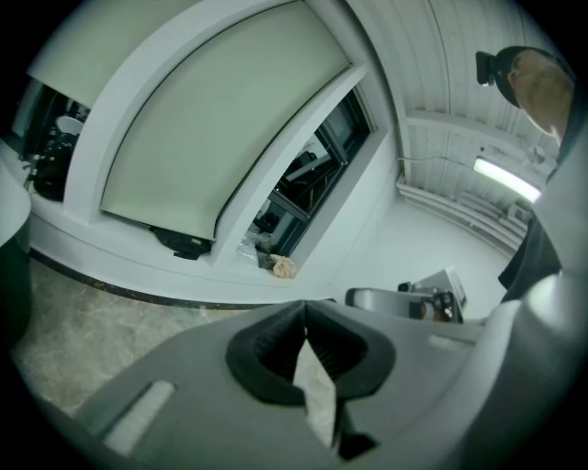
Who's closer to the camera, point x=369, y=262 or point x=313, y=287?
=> Point x=313, y=287.
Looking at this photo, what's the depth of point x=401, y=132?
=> 3.9 feet.
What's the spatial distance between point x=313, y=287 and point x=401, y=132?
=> 7.3 feet.
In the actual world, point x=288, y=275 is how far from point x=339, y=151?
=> 4.3 feet.
